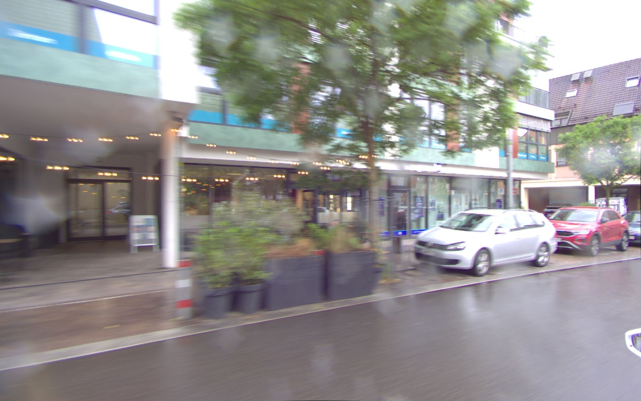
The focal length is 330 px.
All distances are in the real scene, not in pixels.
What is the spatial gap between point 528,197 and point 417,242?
34.7m

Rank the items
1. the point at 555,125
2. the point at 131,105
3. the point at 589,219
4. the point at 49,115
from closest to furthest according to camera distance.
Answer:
the point at 131,105 → the point at 49,115 → the point at 589,219 → the point at 555,125

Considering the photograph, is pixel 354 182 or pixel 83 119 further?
pixel 354 182

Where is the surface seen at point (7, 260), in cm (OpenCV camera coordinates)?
(-758, 133, 790)

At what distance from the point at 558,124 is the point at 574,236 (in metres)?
25.1

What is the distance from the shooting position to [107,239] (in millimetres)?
12129

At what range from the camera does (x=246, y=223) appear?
5.41 m

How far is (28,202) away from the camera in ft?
33.2

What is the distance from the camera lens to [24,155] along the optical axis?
438 inches

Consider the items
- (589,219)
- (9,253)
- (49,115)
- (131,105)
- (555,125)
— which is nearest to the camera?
(131,105)

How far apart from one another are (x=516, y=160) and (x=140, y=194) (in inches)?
717

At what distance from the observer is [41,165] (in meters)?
11.4

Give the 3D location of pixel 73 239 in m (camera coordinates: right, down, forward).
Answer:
(-8.91, 1.25, 11.75)

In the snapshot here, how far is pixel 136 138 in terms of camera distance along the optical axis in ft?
32.2

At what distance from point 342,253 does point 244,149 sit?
5941 mm

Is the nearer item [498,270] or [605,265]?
[498,270]

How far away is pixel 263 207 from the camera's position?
564 centimetres

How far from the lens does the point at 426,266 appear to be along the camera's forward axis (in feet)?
26.3

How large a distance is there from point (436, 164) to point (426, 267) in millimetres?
7824

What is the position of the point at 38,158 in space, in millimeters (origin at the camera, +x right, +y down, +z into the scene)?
(-9753, -1463, 11253)

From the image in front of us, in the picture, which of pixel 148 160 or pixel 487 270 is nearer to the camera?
pixel 487 270

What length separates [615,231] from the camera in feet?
38.6

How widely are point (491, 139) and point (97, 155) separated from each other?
13.0 meters
